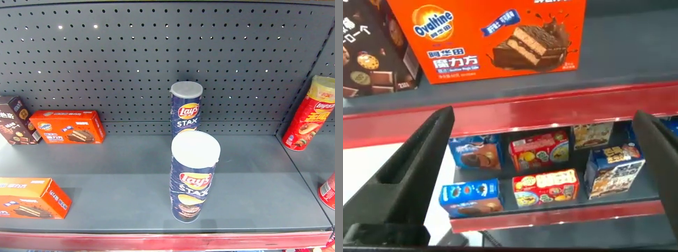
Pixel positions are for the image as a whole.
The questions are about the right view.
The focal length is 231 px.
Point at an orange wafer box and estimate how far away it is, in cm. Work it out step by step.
Pixel: (497, 35)
Edges: (409, 41), (580, 41)
Size in pixels = 580 - 409 = 171 px
Real size ~ 16.4 cm
Distance = focal length * real size / size in pixels = 231 * 16.4 / 171 = 22.2 cm
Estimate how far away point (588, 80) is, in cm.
23.6
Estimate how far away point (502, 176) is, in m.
0.59
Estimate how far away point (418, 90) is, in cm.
25.2
